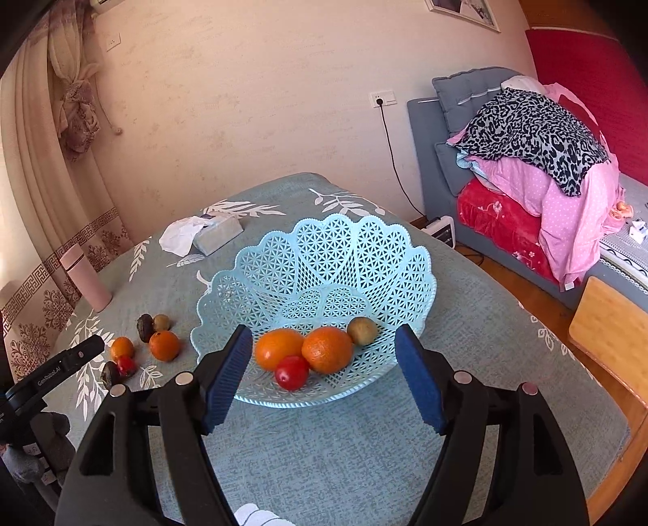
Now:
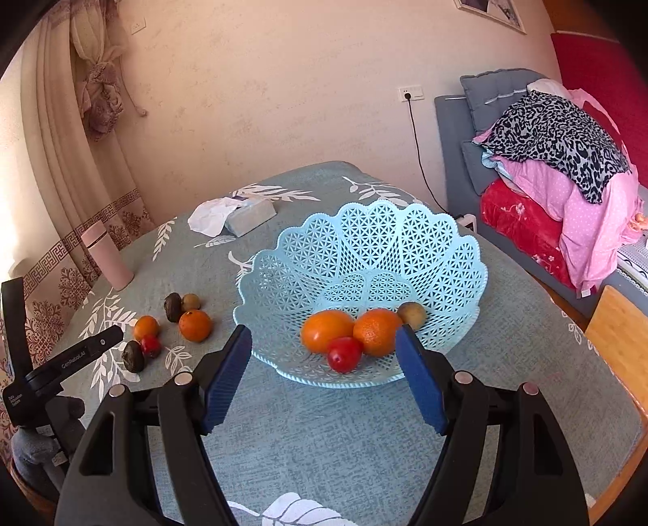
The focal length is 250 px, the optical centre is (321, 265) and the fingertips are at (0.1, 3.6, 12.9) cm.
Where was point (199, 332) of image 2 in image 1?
[168, 351]
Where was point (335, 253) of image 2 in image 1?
[292, 270]
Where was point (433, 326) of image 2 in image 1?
[384, 342]
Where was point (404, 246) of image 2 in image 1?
[360, 259]
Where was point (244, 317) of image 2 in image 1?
[201, 338]
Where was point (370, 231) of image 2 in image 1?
[326, 246]
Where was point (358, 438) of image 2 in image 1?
[309, 454]
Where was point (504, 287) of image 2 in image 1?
[463, 296]
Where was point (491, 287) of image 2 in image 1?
[447, 298]
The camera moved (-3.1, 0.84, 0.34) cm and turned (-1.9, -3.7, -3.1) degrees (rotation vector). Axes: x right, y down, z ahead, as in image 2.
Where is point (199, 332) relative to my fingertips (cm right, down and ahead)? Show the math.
In image 1: (168, 351)
Lens distortion: too large to triangulate
Estimated depth ≈ 24.7 cm
Right of the camera ≈ -13.5 cm
Down from the camera ≈ 7.4 cm
Offset = (right, down, depth) − fingertips = (-13.5, 7.4, 24.7) − (0.1, 3.6, 12.9) = (-13.6, 3.8, 11.8) cm
Would closing now pinch that exact spot? no
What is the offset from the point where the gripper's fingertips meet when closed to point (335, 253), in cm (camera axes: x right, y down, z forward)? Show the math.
In image 1: (292, 270)
Lens distortion: small
With the camera's turn undone = (292, 270) rotated by (1.9, 3.7, 3.1) degrees = (308, 261)
Disparity in x = 308 − 335 = -27 px
Pixels from centre = 308 − 321 = -13 px
Depth = (focal length × move right − pixels from centre × move ahead) / disparity = (250 × (-3.1) − (-13) × 0.34) / (-27) = (-775 − (-4.42)) / (-27) = -770.58 / (-27) = 28.5 cm
Right of the camera = (x − centre x) × depth / focal length = (335 − 321) × 28.5 / 250 = 1.6 cm
Down from the camera = (y − centre y) × depth / focal length = (253 − 265) × 28.5 / 250 = -1.4 cm
Offset = (right, down, depth) − fingertips = (1.6, -1.4, 28.5) − (0.1, 3.6, 12.9) = (1.5, -5.0, 15.6) cm
Would closing now pinch that exact spot? no
